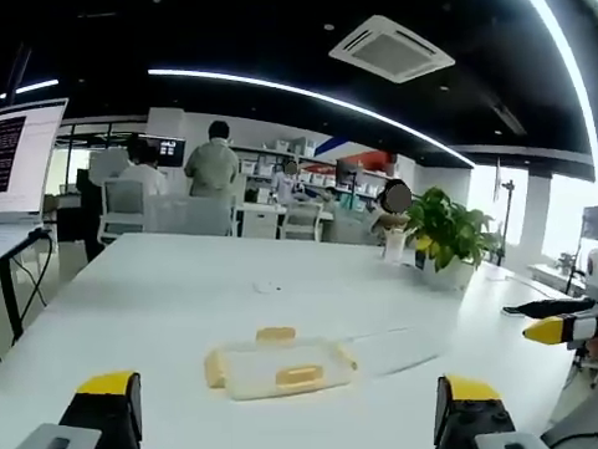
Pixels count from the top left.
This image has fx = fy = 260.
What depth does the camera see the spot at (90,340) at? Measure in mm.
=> 265 mm
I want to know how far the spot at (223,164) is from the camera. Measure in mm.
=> 2455 mm
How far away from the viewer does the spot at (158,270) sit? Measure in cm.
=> 60.3 cm
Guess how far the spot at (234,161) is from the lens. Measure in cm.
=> 257.4 cm
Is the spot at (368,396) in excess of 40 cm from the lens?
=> no
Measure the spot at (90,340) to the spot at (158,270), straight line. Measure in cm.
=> 34.6 cm
